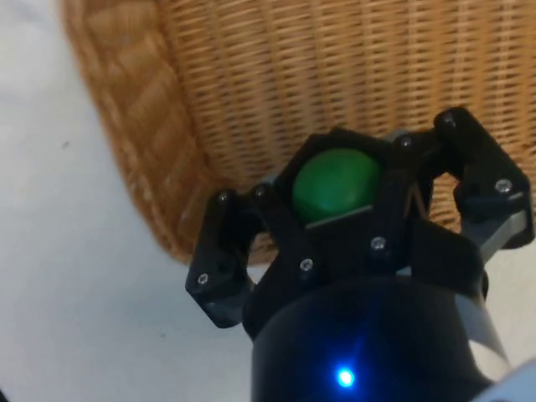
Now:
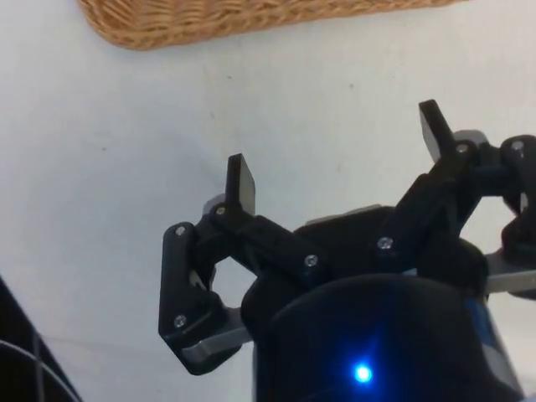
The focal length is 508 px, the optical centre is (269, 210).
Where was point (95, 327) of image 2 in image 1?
out of view
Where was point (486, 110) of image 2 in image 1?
out of view
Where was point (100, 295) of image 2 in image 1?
out of view
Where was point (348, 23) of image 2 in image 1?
hidden
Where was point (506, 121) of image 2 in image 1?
out of view
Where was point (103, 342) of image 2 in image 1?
out of view
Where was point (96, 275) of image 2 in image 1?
out of view
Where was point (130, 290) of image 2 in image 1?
out of view
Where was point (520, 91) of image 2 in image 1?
out of view
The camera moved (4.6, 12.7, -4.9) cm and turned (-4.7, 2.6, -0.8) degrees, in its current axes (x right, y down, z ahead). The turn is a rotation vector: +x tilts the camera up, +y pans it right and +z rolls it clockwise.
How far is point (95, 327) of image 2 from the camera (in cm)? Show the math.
In image 1: out of view, so can't triangulate
Depth ≈ 65.4 cm
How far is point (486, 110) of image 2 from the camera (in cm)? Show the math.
In image 1: out of view, so can't triangulate
Depth ≈ 45.0 cm
